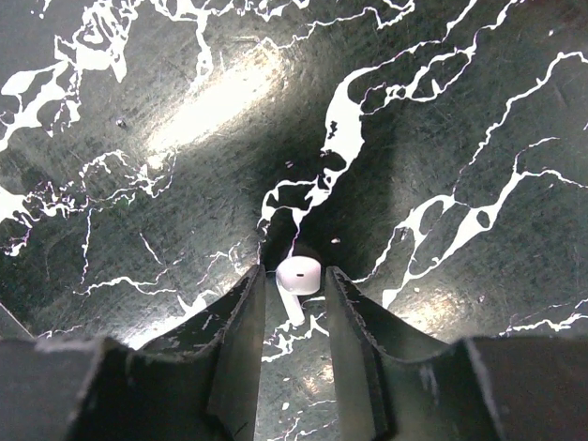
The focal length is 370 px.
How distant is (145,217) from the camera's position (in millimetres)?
153

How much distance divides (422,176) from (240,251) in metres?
0.078

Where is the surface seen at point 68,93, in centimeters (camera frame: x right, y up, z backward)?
(-8.7, 4.9, -14.2)

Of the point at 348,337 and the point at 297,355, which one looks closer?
the point at 348,337

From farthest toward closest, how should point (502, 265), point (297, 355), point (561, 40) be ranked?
point (297, 355), point (502, 265), point (561, 40)

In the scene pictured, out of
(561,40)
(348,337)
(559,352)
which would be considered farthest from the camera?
(561,40)

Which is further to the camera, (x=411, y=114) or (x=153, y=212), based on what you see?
(x=153, y=212)

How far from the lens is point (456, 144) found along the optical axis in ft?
0.437

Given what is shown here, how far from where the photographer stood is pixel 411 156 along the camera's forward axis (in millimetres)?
136

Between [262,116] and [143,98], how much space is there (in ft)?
0.152

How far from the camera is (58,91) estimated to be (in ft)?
0.466

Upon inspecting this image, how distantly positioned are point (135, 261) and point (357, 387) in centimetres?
12.2

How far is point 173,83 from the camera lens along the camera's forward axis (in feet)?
0.450

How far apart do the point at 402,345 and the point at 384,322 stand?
0.052 feet

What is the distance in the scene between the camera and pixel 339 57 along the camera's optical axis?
12.9 cm

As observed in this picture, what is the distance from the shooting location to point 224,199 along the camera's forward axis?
147 millimetres

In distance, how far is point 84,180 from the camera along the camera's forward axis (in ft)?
0.495

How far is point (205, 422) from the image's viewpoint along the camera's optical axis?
0.205 ft

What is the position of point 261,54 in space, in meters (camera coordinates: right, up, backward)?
(-0.012, 0.059, -0.132)

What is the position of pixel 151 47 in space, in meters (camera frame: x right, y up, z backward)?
(-0.052, 0.063, -0.135)

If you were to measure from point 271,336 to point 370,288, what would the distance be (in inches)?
1.93

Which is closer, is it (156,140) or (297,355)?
(156,140)
